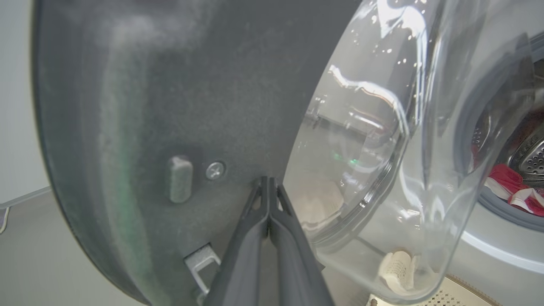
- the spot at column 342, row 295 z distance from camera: 48.1cm
